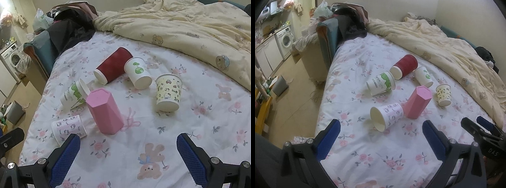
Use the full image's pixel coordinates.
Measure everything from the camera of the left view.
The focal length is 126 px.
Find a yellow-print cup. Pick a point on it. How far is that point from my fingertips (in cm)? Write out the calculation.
Where the fingertips would meet: pixel (129, 134), depth ≈ 12.9 cm
Yellow-print cup: pixel (168, 94), depth ≈ 26.5 cm
Forward = object depth − fingertip depth = 26.5 − 12.9 = 13.6 cm
Right of the fingertips ≈ 8.6 cm
Down from the fingertips ≈ -4.8 cm
Straight-line distance = √(forward² + right² + down²) = √(13.6² + 8.6² + (-4.8)²) = 16.8 cm
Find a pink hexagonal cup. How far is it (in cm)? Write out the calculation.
Location: (105, 112)
Opposite edges: (93, 117), (117, 105)
Apparent size = √((117 − 93)² + (117 − 105)²) = 27 px
True size ≈ 5.5 cm
Distance = focal length × true size / apparent size = 126 × 5.5 / 27 = 25.7 cm
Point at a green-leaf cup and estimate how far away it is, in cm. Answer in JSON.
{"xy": [74, 95], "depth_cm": 32.8}
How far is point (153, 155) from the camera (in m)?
0.23
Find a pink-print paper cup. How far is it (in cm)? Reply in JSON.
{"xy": [68, 128], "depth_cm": 25.1}
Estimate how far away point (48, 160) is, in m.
0.07
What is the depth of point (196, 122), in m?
0.26
